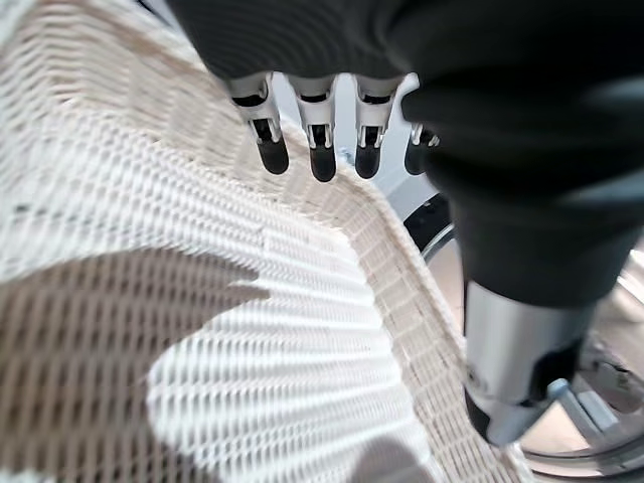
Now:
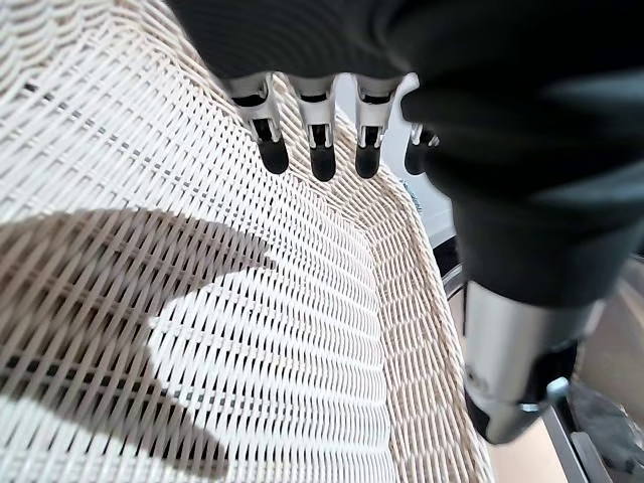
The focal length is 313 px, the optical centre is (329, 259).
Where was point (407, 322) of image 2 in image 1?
[402, 304]
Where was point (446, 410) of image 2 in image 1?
[452, 373]
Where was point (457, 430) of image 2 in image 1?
hidden
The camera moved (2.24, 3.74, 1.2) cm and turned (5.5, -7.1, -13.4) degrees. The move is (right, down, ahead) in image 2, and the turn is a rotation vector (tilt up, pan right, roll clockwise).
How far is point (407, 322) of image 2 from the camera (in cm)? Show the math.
Same point in image 1: (402, 304)
Lens distortion: small
Without the rotation = (402, 304) rotated by (-5.5, 7.1, 13.4) degrees = (429, 359)
Disparity in y = 359 − 322 = 37 px
Pixels from centre = 359 − 259 = 100 px
Depth = (focal length × move down − pixels from centre × move ahead) ÷ disparity = (313 × 3.74 − 100 × 1.2) ÷ 37 = (1170.62 − 120) ÷ 37 = 1050.62 ÷ 37 = 28.4 cm
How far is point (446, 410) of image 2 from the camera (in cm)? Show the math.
Same point in image 1: (452, 373)
Lens distortion: small
Without the rotation = (452, 373) rotated by (-5.5, 7.1, 13.4) degrees = (469, 449)
Disparity in y = 449 − 410 = 39 px
Pixels from centre = 449 − 259 = 190 px
Depth = (focal length × move down − pixels from centre × move ahead) ÷ disparity = (313 × 3.74 − 190 × 1.2) ÷ 39 = (1170.62 − 228) ÷ 39 = 942.62 ÷ 39 = 24.2 cm
